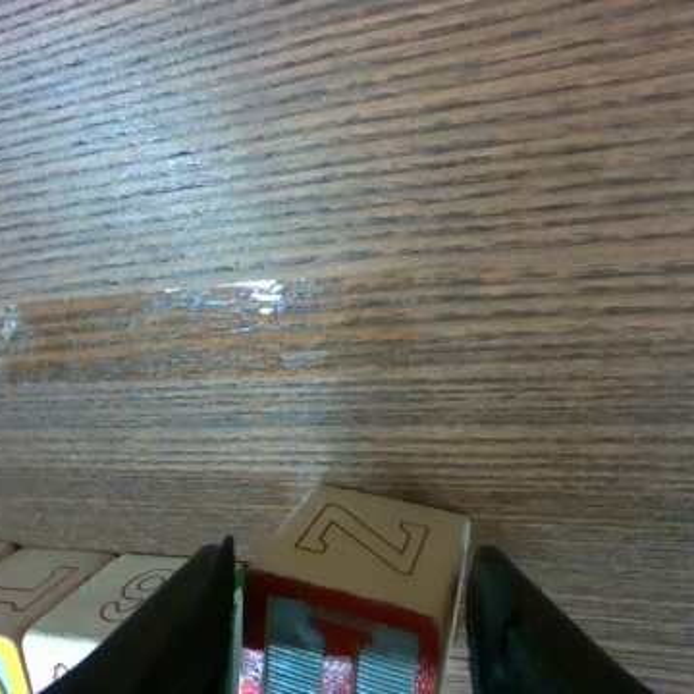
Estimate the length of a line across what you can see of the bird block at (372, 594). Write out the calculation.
Physical size ≈ 3.0 cm
Edge pixels: (247, 588), (457, 599)
Size in pixels = sqrt((457 - 247)^2 + (599 - 588)^2) = 210 px
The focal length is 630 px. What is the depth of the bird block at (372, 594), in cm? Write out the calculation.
Distance from the camera = focal length * physical size / size in pixels = 630 * 3.0 / 210 = 9.0 cm
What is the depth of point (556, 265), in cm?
9.8
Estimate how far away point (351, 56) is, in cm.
10.1
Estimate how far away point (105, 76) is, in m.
0.114
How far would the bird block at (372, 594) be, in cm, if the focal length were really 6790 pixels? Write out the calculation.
Distance from the camera = focal length * physical size / size in pixels = 6790 * 3.0 / 210 = 97.0 cm
